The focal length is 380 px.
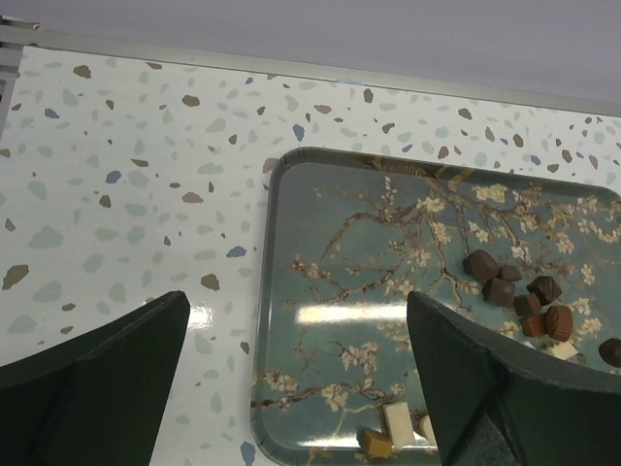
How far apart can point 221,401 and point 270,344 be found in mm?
66

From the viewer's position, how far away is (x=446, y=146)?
45.9cm

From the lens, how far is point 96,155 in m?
0.380

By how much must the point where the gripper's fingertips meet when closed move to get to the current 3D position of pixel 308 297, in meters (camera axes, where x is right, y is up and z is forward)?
(0.000, -0.036, 0.226)

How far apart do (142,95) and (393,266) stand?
327 millimetres

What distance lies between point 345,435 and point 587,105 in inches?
21.03

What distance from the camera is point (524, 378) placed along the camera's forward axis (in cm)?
6.8

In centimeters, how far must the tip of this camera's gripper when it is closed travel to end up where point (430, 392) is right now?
5.8

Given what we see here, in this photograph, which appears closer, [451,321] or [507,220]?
[451,321]

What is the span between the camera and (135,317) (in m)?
0.111

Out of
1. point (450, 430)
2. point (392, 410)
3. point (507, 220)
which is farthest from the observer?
point (507, 220)

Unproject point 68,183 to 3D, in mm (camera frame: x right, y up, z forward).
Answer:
(-244, 51, 368)

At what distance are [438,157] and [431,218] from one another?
0.271 feet

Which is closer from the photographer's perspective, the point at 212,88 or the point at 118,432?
the point at 118,432

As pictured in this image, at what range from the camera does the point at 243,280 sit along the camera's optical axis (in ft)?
1.223

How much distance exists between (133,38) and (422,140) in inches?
13.90

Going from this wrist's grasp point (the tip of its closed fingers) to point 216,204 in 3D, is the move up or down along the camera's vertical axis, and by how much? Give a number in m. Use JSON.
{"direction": "up", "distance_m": 0.057}

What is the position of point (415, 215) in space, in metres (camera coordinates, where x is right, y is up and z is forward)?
(0.110, 0.023, 0.419)

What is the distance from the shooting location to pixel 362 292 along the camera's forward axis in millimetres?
385

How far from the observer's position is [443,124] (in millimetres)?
467

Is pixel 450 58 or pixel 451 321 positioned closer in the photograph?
pixel 451 321

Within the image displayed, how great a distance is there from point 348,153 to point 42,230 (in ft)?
1.020

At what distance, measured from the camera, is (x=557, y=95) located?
0.513 metres

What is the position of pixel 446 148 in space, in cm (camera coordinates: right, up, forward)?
(15.8, 10.7, 45.8)

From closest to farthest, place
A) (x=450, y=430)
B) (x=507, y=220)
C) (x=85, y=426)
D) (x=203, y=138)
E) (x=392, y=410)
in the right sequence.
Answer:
(x=85, y=426) → (x=450, y=430) → (x=392, y=410) → (x=203, y=138) → (x=507, y=220)

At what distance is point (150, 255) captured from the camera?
363mm

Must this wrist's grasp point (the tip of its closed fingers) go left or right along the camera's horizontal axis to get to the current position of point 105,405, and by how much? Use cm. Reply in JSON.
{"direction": "left", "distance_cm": 4.2}
